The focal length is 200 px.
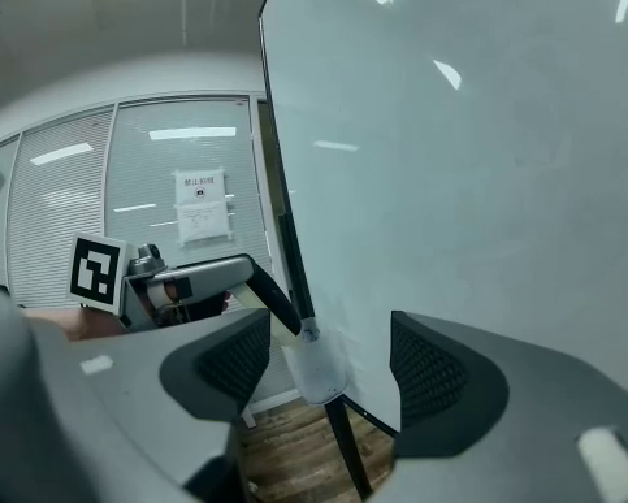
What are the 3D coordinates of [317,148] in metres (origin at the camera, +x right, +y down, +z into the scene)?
(0.003, -0.121, 0.212)

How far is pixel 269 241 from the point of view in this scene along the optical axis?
135.2 cm

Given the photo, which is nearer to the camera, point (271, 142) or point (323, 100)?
point (323, 100)

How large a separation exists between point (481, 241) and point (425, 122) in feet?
0.276

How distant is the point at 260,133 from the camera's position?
1358 millimetres

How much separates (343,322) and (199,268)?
0.582ft

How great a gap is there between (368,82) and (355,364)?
31.6cm

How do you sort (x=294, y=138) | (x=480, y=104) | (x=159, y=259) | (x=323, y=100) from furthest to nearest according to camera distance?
(x=294, y=138) > (x=159, y=259) > (x=323, y=100) > (x=480, y=104)

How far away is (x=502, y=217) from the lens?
7.8cm

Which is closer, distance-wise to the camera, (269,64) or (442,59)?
(442,59)

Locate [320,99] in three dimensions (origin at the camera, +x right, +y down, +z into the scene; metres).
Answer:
(0.005, -0.173, 0.184)

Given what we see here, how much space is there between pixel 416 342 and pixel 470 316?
71 millimetres

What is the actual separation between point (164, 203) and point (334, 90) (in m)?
1.373

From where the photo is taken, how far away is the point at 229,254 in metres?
1.256

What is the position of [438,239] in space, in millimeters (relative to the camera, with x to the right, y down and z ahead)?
(83, -6, 117)

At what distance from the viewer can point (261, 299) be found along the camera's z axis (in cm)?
21.3

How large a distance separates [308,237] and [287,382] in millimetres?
1502

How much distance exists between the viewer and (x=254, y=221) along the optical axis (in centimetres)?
132.9

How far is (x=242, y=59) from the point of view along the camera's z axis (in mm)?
1291

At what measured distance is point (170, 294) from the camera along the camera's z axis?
16.6cm

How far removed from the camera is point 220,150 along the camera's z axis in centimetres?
124.6

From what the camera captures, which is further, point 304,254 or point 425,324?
point 304,254

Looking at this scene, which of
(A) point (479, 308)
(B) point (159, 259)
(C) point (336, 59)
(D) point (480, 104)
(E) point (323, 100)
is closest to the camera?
(D) point (480, 104)
